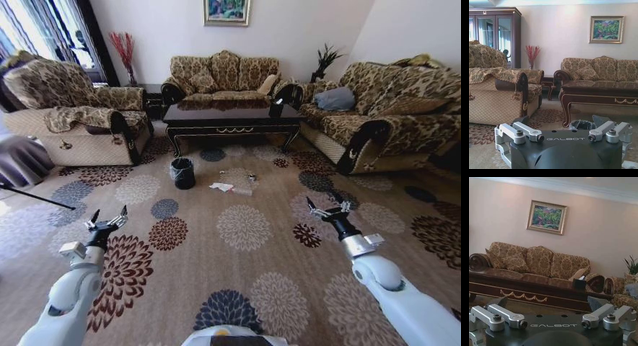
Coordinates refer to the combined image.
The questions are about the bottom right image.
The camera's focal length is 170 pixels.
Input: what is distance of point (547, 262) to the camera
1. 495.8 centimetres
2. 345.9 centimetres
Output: 2
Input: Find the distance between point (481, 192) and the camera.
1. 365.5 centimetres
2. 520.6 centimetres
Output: 1
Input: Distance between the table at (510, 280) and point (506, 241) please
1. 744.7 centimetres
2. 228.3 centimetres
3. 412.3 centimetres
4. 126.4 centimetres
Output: 2
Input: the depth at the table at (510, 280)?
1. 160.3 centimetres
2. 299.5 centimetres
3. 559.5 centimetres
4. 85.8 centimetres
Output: 1
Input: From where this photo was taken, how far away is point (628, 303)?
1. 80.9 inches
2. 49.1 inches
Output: 1
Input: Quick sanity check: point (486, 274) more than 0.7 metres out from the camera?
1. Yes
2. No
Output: 1
